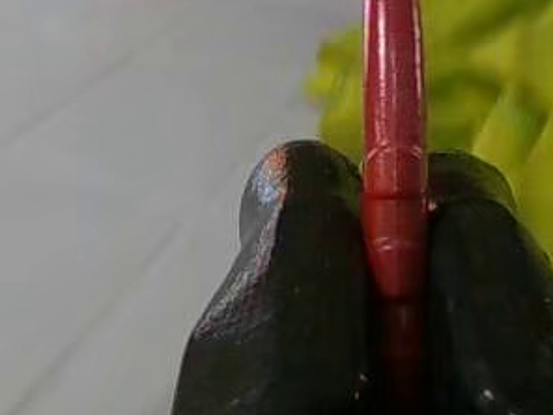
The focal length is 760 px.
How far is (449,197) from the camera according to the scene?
3.18 inches

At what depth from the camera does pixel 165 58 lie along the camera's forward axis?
40.0cm

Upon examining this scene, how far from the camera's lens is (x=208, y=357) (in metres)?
0.07

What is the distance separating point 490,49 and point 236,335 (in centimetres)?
23.5

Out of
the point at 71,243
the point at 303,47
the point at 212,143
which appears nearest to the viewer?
the point at 71,243

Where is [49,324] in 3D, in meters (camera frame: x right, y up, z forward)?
(-0.069, -0.035, 0.235)

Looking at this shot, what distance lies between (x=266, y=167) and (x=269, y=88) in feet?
0.91

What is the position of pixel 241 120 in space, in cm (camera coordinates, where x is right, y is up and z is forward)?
(-1.6, 3.9, 33.8)

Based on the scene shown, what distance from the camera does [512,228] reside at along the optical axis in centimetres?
7.3

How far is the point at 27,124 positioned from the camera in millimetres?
342

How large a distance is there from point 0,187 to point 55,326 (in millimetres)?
87

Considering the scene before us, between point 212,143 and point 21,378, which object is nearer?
point 21,378

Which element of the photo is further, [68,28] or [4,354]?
[68,28]

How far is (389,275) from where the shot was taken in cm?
7.2

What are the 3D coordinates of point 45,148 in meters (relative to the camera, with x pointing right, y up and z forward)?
(-0.098, 0.025, 0.324)

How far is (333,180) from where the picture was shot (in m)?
0.08

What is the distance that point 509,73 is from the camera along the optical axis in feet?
0.85

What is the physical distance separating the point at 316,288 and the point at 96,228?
21.9 centimetres

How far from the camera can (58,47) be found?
16.46 inches

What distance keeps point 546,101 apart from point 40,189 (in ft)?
0.62

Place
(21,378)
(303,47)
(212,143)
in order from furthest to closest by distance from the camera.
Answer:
(303,47) > (212,143) > (21,378)

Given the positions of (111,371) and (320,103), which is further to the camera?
(320,103)
